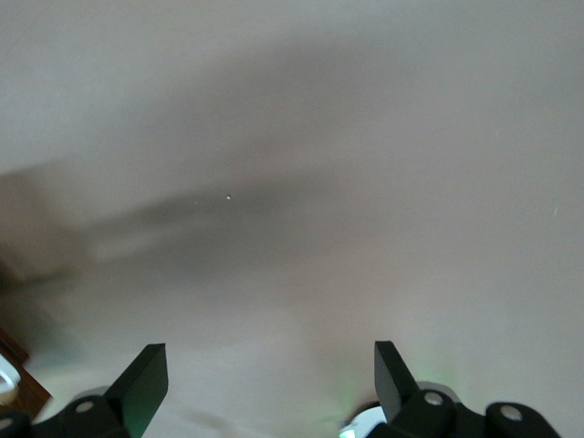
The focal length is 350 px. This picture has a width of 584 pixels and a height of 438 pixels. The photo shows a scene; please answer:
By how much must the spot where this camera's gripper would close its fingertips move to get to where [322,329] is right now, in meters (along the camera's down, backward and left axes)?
(0.110, -0.382, -0.054)

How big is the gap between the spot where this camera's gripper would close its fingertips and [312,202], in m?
0.286

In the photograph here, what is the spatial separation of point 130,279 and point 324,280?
0.293m

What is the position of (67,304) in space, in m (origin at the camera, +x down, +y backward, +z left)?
(0.138, -0.576, 0.374)

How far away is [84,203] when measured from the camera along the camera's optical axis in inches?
18.58

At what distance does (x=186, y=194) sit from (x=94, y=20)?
0.206 meters

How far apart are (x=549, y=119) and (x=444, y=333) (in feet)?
1.053

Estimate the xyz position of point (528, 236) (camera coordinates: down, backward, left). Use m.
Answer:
(0.020, -0.429, -0.287)

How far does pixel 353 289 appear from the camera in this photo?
499 millimetres

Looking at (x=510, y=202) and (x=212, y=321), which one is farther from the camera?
(x=212, y=321)

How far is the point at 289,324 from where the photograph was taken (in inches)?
21.54

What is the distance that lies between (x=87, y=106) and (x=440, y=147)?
402 mm

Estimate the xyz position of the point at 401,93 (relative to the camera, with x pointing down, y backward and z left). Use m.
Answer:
(-0.131, -0.362, -0.110)

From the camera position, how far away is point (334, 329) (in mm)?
543

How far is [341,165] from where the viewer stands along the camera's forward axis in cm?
40.8

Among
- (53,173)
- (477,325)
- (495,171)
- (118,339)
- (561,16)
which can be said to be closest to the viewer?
(561,16)

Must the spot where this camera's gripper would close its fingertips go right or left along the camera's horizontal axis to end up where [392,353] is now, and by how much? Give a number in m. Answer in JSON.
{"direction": "right", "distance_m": 0.049}

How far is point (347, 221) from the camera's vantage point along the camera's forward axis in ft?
1.457

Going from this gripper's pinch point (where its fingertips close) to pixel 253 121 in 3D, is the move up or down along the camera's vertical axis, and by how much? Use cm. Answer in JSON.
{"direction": "up", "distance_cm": 16.9}

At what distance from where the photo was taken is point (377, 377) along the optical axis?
144 mm

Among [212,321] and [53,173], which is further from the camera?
[212,321]

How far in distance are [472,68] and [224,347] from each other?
0.525 m

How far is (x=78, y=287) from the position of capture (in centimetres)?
55.4

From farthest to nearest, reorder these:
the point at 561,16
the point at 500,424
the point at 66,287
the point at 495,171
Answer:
the point at 66,287 → the point at 495,171 → the point at 561,16 → the point at 500,424

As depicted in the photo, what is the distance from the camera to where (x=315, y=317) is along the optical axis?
0.534 m

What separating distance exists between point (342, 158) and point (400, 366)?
0.996ft
